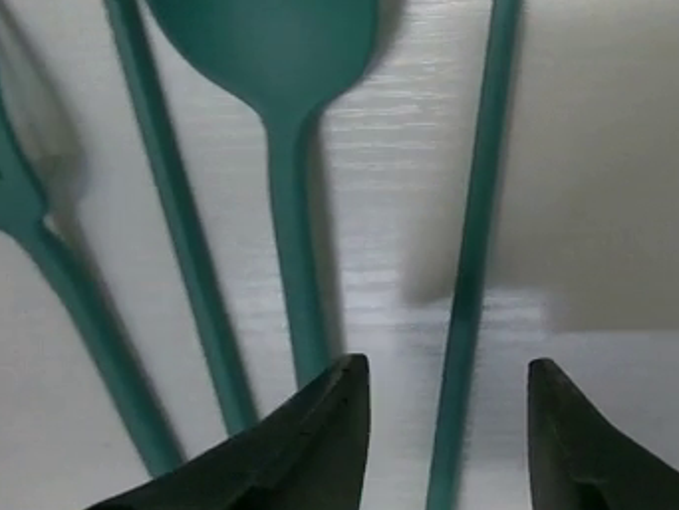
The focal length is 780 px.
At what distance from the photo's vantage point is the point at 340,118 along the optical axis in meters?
0.151

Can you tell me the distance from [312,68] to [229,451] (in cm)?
7.1

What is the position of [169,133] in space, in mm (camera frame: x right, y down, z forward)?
(-33, -24, 163)

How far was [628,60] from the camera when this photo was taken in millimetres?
129

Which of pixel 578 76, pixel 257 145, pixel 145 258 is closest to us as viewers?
pixel 578 76

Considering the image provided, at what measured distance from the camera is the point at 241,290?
17.5 centimetres

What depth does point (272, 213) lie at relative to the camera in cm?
15.9

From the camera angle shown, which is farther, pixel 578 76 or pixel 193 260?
pixel 193 260

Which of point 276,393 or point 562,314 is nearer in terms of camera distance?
point 562,314

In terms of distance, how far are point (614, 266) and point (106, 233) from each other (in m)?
0.108

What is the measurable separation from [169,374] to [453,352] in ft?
0.230

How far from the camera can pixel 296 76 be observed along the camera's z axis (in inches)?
5.60

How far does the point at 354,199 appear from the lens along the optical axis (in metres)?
0.157

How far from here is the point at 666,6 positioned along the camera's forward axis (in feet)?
0.405

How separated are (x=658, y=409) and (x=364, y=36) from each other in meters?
0.095

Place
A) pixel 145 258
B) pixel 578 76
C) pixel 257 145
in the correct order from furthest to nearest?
pixel 145 258
pixel 257 145
pixel 578 76

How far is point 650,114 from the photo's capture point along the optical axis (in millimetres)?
131

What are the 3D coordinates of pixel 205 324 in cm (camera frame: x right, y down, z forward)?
(-2.9, 1.5, 17.8)

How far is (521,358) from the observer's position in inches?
6.30

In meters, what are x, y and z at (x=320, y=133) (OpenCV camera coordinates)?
(-0.003, -0.023, 0.153)

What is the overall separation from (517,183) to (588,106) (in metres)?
0.020

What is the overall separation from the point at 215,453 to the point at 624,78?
0.297ft

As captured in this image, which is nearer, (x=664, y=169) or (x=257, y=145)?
(x=664, y=169)
